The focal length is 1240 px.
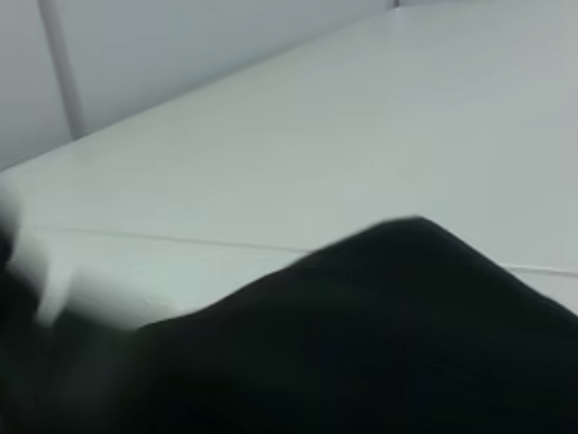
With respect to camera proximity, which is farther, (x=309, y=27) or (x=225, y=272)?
(x=309, y=27)

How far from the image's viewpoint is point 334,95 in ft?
3.109

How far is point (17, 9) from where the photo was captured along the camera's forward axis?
967 millimetres

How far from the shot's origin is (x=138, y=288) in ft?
2.005

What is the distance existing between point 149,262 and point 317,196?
4.30 inches

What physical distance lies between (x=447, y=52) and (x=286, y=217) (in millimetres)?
368

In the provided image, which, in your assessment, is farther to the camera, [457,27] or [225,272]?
[457,27]

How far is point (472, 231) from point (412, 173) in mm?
119

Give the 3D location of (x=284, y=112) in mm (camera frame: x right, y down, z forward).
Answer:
(-3, -78, 929)

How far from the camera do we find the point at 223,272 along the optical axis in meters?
0.609

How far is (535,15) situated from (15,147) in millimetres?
443

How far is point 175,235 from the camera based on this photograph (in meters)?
0.687

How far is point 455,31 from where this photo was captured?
3.535 ft

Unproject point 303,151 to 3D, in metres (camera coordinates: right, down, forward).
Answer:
(0.009, -0.043, 0.813)

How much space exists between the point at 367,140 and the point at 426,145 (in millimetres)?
51

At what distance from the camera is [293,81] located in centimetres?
103.0

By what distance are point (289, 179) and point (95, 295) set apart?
17.5 centimetres

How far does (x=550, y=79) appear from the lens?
85.2cm

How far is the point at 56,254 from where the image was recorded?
2.301ft

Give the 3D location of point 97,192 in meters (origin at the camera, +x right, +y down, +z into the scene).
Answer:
(-0.126, -0.016, 0.817)
